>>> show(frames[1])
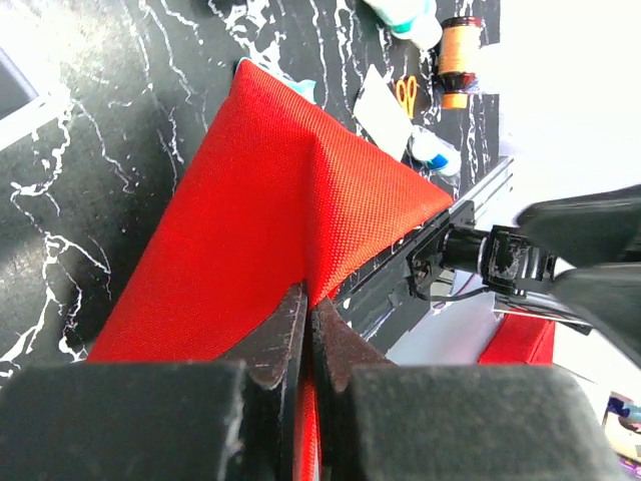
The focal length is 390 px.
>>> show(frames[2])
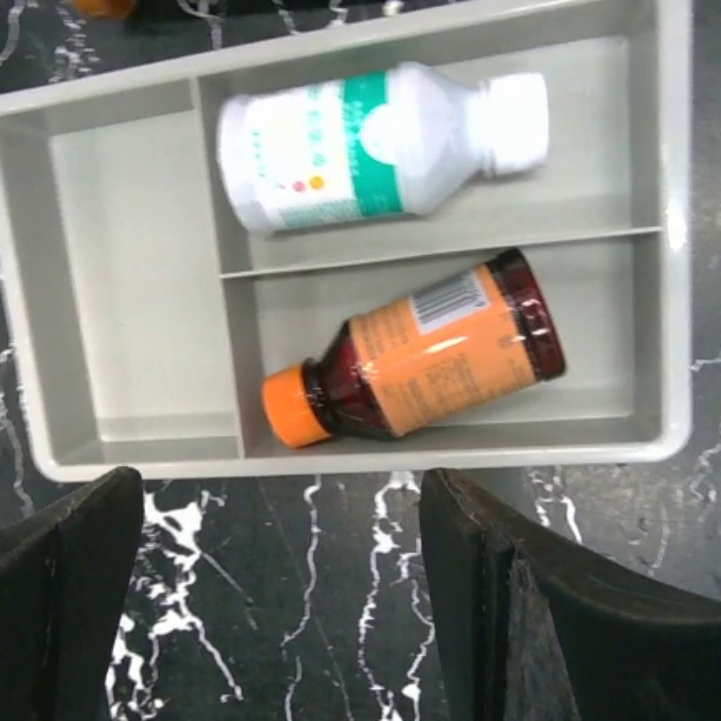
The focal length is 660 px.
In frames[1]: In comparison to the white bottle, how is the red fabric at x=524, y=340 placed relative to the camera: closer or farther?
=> farther
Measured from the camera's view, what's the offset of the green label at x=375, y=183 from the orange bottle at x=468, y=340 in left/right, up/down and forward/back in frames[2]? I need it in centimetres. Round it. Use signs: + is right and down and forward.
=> (-3, -5, 0)
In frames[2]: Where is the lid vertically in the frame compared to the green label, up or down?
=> down
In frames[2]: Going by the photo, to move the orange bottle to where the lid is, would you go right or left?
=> left
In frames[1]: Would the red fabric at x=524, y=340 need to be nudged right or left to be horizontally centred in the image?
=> left
